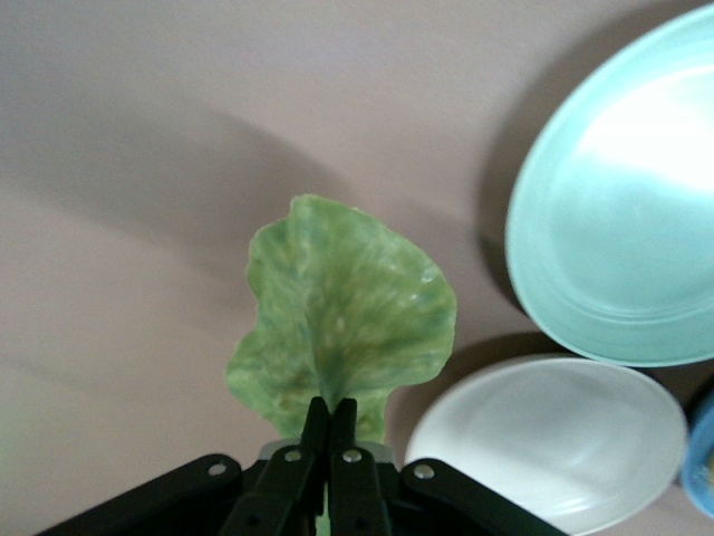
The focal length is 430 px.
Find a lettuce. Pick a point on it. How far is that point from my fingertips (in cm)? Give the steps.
Where the fingertips would meet: at (333, 436), depth ≈ 16.4 cm
Lettuce: at (346, 306), depth ≈ 14.9 cm
Ahead = object depth - fingertip depth = 14.9 - 16.4 = -1.5 cm
Right of the fingertips ≈ 0.6 cm
Down from the fingertips ≈ -5.1 cm
Distance = sqrt(ahead^2 + right^2 + down^2) = sqrt((-1.5)^2 + 0.6^2 + (-5.1)^2) = 5.3 cm
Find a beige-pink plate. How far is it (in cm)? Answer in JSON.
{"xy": [547, 441], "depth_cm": 33.3}
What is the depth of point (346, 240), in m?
0.149
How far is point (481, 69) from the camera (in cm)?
21.8
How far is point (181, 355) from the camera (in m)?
0.313
